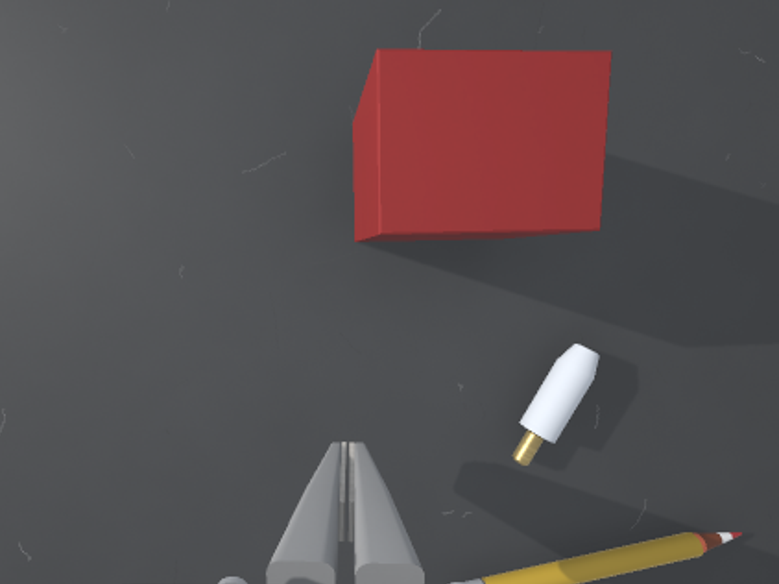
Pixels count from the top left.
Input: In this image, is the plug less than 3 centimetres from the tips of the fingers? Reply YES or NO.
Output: NO
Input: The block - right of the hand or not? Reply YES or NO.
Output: YES
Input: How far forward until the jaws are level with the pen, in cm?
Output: around 1.5 centimetres
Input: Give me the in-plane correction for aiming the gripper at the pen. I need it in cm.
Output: right by 8.4 centimetres, down by 4.9 centimetres
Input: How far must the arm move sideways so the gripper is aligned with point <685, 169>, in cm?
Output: right by 10.3 centimetres
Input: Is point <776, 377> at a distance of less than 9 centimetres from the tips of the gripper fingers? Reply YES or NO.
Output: NO
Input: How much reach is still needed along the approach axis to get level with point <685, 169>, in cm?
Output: around 4.2 centimetres
